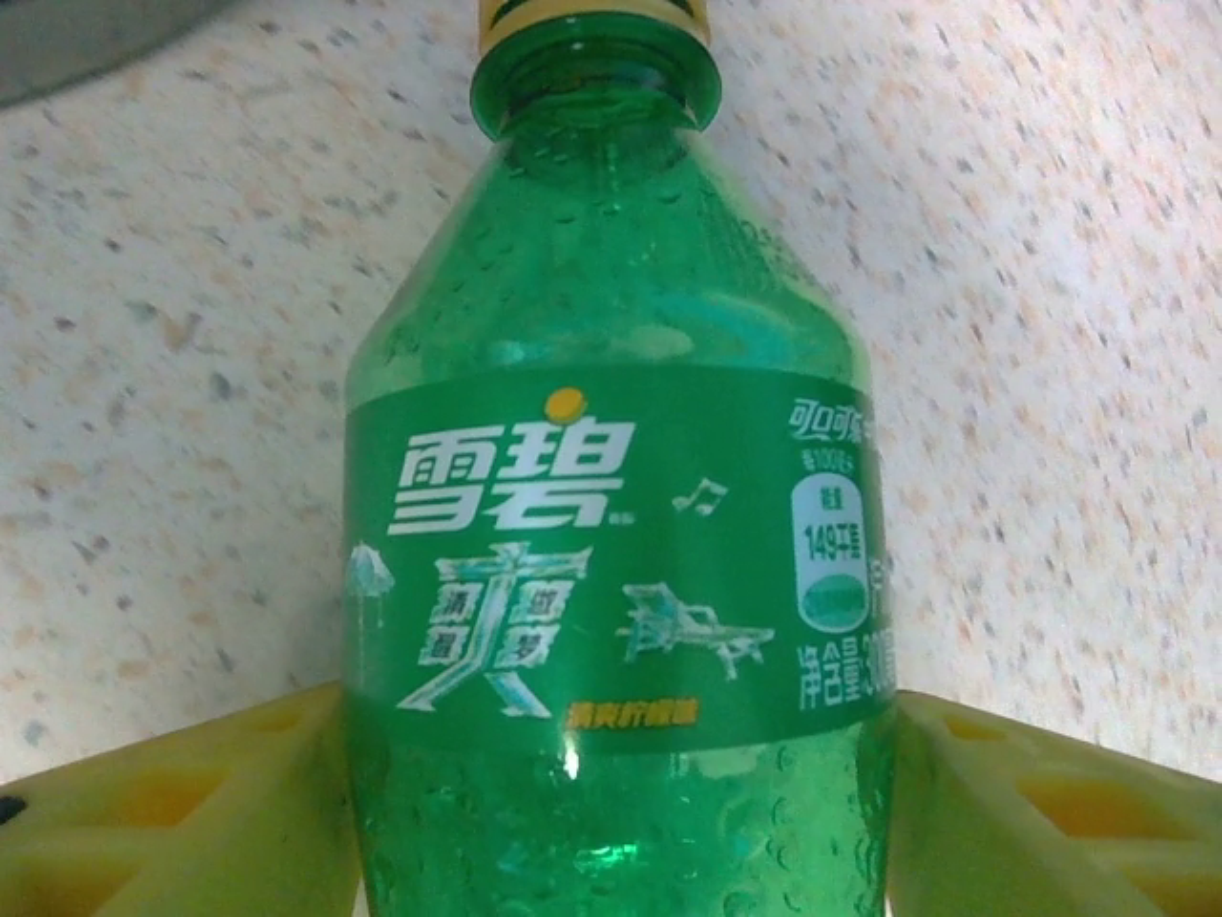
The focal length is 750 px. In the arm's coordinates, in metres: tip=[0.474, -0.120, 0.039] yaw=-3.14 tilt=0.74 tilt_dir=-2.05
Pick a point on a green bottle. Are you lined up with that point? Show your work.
Green bottle: at (621, 677)
Spot straight below the gripper: (621, 730)
Offset right in the picture ≈ -0.012 m
Offset up in the picture ≈ 0.010 m
Picture right, in the arm's axes = (cos(yaw), sin(yaw)) = (cos(-3.14), sin(-3.14)) = (-1.000, -0.002)
Picture up, in the arm's axes = (-sin(yaw), cos(yaw)) = (0.002, -1.000)
Move = offset right * picture right + offset up * picture up = -0.012 * (-1.000, -0.002) + 0.010 * (0.002, -1.000) = (0.012, -0.010) m
New position = tip + move = (0.474, -0.120) + (0.012, -0.010) = (0.486, -0.130) m
Distance to move = sqrt(0.012^2 + (-0.010)^2) = 0.016 m
Lined up (within 0.02 m)? 0.016 < 0.02, so yes
